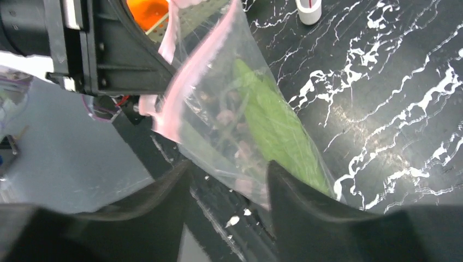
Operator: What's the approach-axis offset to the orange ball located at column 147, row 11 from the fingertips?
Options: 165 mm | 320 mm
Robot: 320 mm
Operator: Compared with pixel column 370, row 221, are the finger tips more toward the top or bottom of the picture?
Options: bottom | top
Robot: top
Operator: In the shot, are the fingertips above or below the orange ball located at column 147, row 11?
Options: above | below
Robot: below
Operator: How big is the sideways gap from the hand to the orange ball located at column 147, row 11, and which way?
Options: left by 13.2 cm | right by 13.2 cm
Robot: left by 13.2 cm
